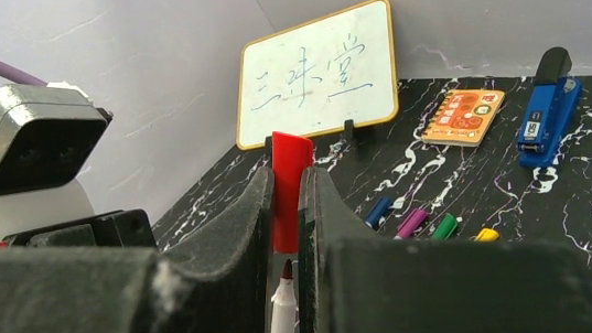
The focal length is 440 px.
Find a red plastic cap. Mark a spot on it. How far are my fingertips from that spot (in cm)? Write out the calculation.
Where the fingertips would meet: pixel (292, 175), depth: about 14.9 cm
Red plastic cap: pixel (291, 152), depth: about 14.4 cm
Ahead = object depth - fingertip depth = 14.4 - 14.9 = -0.5 cm
Right of the fingertips: about 0.0 cm
Down from the fingertips: about -0.8 cm
Straight-line distance = sqrt(ahead^2 + right^2 + down^2) = sqrt((-0.5)^2 + 0.0^2 + (-0.8)^2) = 0.9 cm
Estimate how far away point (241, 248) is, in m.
0.077
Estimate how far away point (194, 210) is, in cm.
72.0
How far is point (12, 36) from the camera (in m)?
0.621
